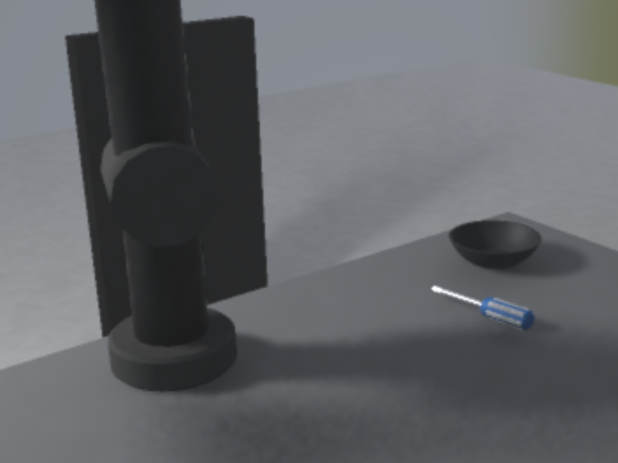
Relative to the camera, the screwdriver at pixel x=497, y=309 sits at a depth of 98.9 centimeters.
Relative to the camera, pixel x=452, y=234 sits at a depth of 115.5 centimeters.
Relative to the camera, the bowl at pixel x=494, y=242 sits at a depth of 118.2 centimeters.
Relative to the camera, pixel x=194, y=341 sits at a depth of 90.9 centimeters.
